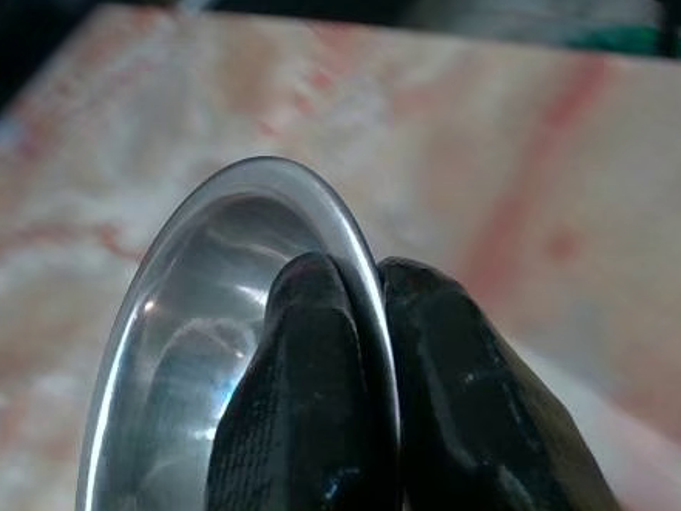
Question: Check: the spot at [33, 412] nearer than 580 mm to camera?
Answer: Yes

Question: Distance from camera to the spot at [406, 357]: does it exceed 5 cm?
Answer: Yes

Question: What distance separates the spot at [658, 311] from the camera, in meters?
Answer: Approx. 0.179 m

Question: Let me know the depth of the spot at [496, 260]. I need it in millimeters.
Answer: Approx. 218 mm

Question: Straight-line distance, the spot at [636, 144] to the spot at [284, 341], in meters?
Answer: Approx. 0.183 m

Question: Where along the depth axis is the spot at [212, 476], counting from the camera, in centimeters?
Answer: Approx. 6.6 cm

